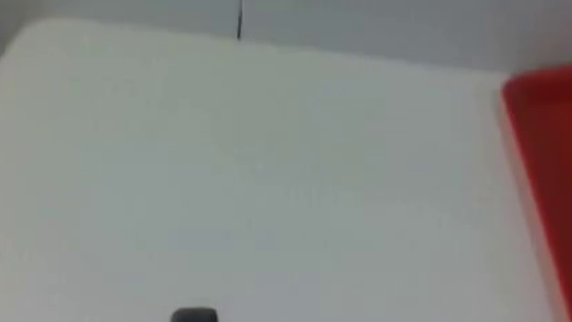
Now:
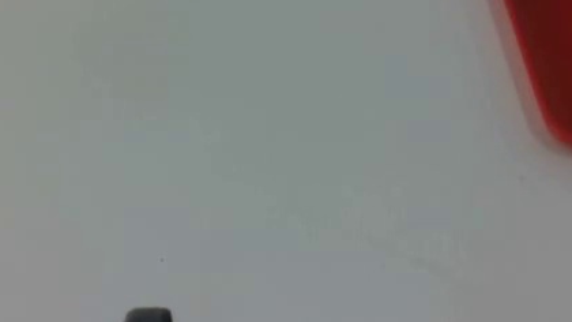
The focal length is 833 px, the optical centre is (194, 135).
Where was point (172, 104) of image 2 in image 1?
[225, 306]
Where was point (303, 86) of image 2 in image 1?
[351, 304]
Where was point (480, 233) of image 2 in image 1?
out of view
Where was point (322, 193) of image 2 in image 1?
out of view
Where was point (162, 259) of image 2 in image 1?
out of view
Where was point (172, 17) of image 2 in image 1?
[232, 221]
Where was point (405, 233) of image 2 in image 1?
out of view
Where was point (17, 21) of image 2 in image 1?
[89, 209]
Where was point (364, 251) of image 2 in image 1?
out of view
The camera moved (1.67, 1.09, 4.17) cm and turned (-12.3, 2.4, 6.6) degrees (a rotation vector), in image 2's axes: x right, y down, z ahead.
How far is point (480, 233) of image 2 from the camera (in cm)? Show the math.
In image 1: out of view, so can't triangulate
Depth ≈ 45.6 cm
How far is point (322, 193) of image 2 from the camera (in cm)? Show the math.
In image 1: out of view, so can't triangulate
Depth ≈ 47.4 cm
